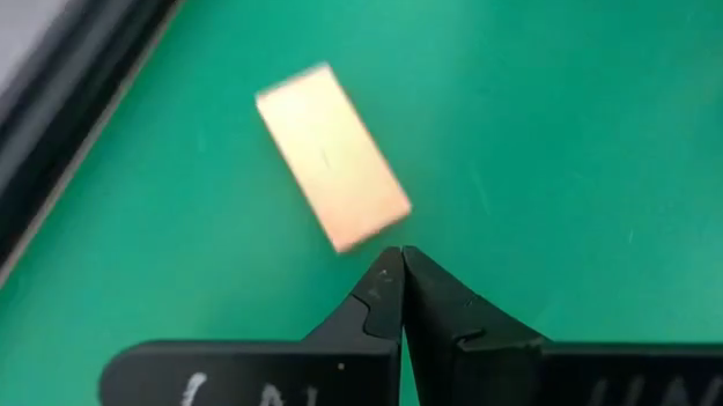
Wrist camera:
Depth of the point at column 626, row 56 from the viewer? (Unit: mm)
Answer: 161 mm
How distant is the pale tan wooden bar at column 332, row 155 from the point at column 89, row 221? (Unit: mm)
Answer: 88 mm
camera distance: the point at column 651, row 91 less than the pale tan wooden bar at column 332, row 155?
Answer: no
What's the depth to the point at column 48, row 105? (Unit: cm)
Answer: 12.3 cm
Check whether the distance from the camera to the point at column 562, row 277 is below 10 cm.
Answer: no
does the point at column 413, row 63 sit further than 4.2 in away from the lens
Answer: yes
